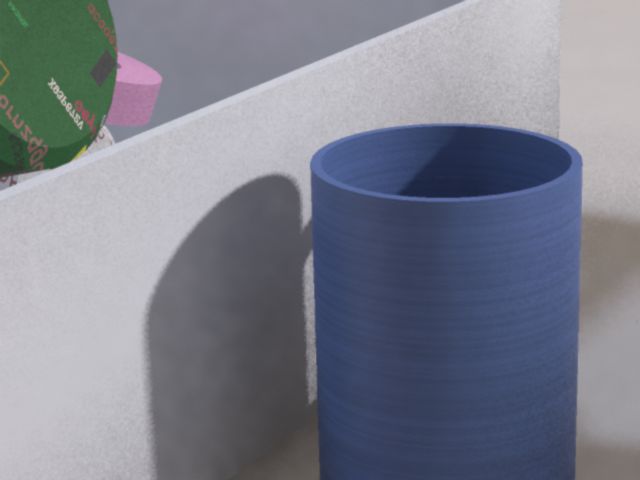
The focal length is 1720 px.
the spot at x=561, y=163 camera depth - 51.1 cm
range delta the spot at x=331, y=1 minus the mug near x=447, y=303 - 29.5 cm
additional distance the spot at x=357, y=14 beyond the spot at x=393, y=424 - 27.3 cm
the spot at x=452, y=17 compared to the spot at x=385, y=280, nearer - the spot at x=385, y=280
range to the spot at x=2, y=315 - 43.8 cm
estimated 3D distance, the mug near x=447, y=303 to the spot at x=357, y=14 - 31.3 cm
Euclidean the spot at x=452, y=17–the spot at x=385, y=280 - 18.3 cm
